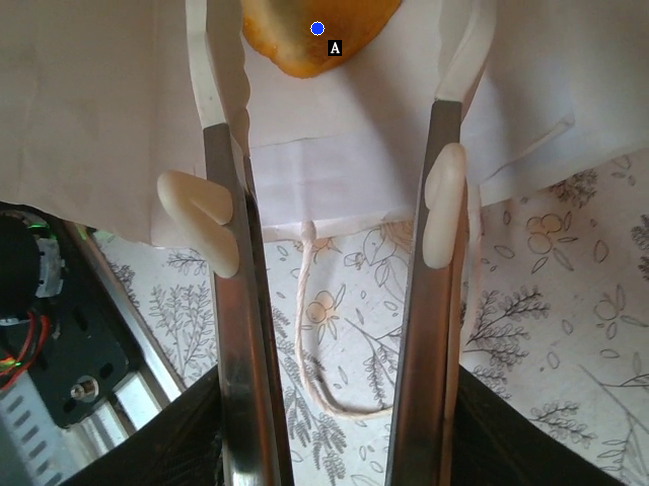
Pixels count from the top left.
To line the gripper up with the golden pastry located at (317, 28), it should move 7 mm to the left and 80 mm up.
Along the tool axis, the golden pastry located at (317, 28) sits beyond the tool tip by 128 mm.
